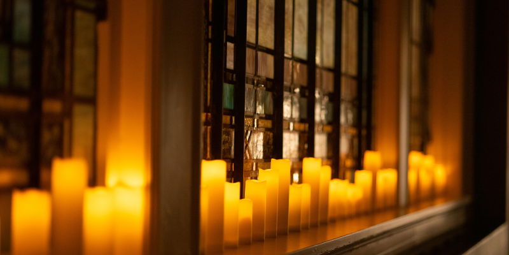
(1) Now determine: the green glass pane at <84, 54> or the tall pillar candle at <282, 193>, which is farther from the camera? Answer in a sentence.
Solution: In this photo, of the green glass pane at <84, 54> and the tall pillar candle at <282, 193>, the more distant one is the tall pillar candle.
(2) How far away from the viewer does the lit candle at <214, 202> sit? Answer in a sentence.
Solution: From the look of it, the lit candle at <214, 202> is 41.3 in from the camera.
(3) How far does the camera sit from the spot at pixel <44, 142>? Answer in a sentence.
Solution: In this image, the depth of the spot at pixel <44, 142> is roughly 37.6 in.
(4) how about the spot at pixel <29, 87>, is it farther than 20 in from the camera
Solution: yep
(5) How far does the spot at pixel <37, 159> lie from the point of view of this shot? Answer in a sentence.
Solution: The spot at pixel <37, 159> is at a depth of 37.2 in.
(6) Measure the green glass pane at <84, 54> to the tall pillar candle at <282, 193>, straight line. Answer in a sentence.
Solution: The actual distance between the green glass pane at <84, 54> and the tall pillar candle at <282, 193> is close to 22.7 in.
